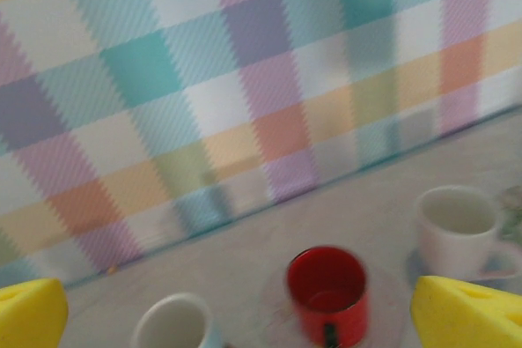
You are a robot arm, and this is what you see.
Tell the distance of the fingers tips to the cup near (327, 277). Reply in plain English.
Answer: The straight-line distance between the gripper tips and the cup near (327, 277) is 37 centimeters.
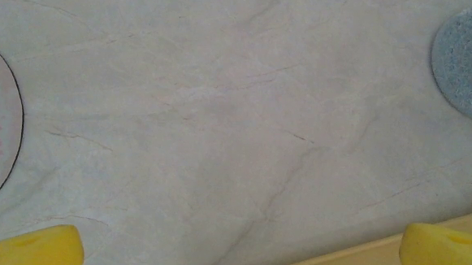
Tell the distance of the fingers tips to the pink coaster near (2, 99). Reply in plain English.
Answer: The straight-line distance between the gripper tips and the pink coaster near (2, 99) is 24 centimeters.
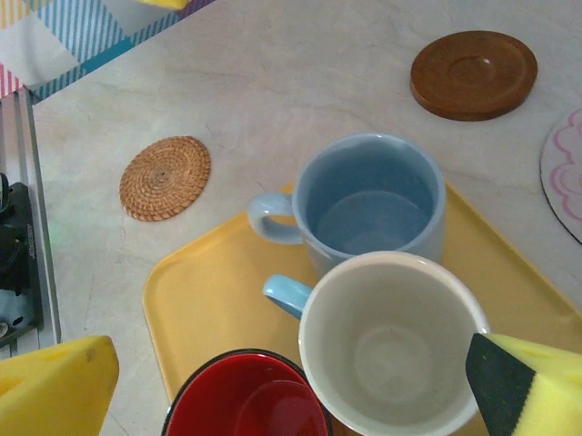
Tell the distance of the fingers tips to the yellow tray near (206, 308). Reply in plain English.
Answer: The straight-line distance between the gripper tips and the yellow tray is 22 centimeters.
